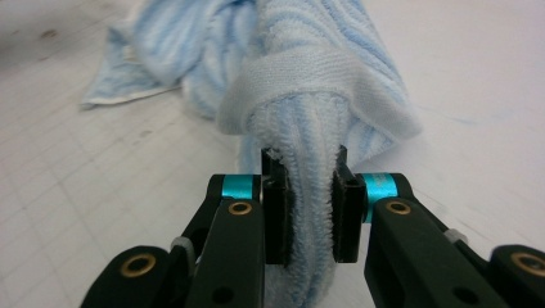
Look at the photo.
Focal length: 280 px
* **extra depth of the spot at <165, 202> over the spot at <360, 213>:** 9.1 cm.
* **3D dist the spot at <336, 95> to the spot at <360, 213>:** 3.9 cm.
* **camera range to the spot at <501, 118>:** 17.5 cm.
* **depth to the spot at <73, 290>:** 14.6 cm.
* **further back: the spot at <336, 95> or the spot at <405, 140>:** The spot at <405, 140>.
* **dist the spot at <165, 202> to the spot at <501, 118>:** 21.7 cm.
